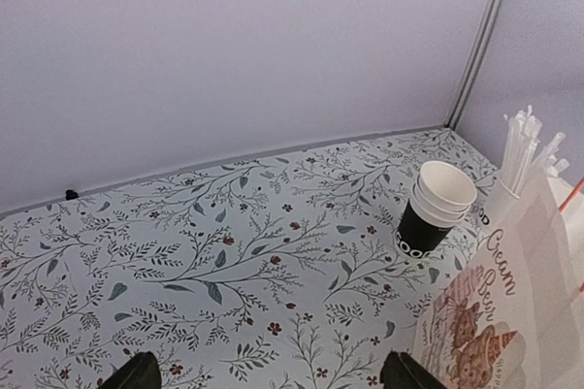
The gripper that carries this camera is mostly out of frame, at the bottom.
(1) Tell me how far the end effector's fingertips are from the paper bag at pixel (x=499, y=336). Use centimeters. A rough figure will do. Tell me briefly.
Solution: 22 centimeters in a straight line.
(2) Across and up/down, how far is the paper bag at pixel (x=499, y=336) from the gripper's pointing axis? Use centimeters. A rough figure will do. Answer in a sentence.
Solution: Move 18 centimeters to the right and 10 centimeters down.
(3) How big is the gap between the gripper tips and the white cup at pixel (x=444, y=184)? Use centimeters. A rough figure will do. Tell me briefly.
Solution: About 42 centimeters.
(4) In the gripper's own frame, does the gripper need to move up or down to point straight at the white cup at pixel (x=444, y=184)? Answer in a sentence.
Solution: To aim directly at the white cup at pixel (x=444, y=184), the end effector must shift, in its own frame, down.
